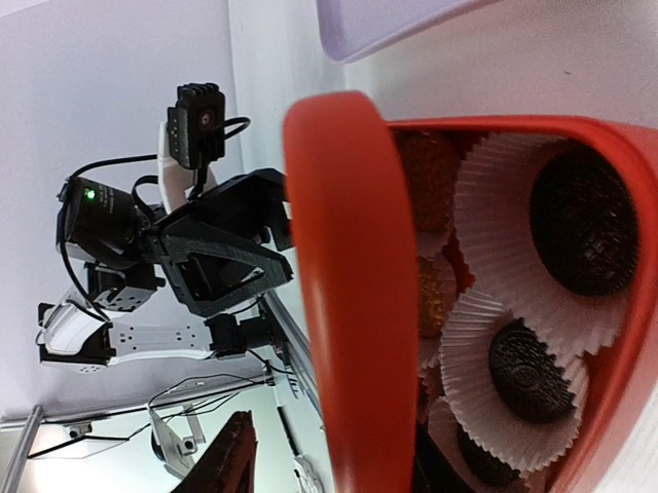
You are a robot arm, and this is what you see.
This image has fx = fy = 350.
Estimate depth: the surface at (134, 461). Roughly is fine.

I'd say 95 centimetres.

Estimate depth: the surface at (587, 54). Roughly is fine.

I'd say 8 centimetres.

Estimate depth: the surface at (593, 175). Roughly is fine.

I'd say 8 centimetres.

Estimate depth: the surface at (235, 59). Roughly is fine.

I'd say 67 centimetres.

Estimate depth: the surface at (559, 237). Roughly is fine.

I'd say 10 centimetres.

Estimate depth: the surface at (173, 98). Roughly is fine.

I'd say 70 centimetres.

